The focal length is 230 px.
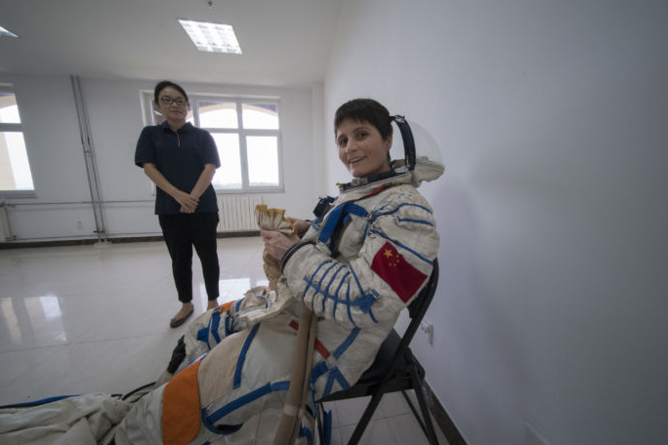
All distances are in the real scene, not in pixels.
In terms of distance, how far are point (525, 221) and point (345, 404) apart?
116cm

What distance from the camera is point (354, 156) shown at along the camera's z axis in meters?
0.79

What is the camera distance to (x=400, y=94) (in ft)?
3.93

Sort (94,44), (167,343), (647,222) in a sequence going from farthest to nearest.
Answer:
(94,44) > (167,343) > (647,222)

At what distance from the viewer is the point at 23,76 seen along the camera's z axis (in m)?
3.92

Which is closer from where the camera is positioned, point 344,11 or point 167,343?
point 167,343

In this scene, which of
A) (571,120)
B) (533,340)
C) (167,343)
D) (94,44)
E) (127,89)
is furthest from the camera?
(127,89)

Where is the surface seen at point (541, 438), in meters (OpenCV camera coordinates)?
(0.53, 0.55, 0.60)

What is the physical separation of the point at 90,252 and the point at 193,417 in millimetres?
4797

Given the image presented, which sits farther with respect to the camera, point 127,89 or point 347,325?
point 127,89

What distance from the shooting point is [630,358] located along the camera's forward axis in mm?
427

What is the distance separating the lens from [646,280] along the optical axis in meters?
0.40

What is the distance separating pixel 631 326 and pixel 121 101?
5.93 m

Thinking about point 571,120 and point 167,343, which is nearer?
point 571,120

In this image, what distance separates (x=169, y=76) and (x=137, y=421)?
4825 mm

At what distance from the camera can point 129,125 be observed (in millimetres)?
4100

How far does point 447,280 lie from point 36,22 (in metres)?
4.88

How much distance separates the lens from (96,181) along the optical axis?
422cm

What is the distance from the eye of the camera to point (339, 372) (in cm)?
64

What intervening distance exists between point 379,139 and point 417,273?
47 cm

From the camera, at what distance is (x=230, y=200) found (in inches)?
173

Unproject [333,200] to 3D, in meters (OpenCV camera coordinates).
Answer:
(0.00, -0.09, 0.96)

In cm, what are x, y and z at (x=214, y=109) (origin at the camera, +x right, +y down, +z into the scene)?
(-225, -217, 447)
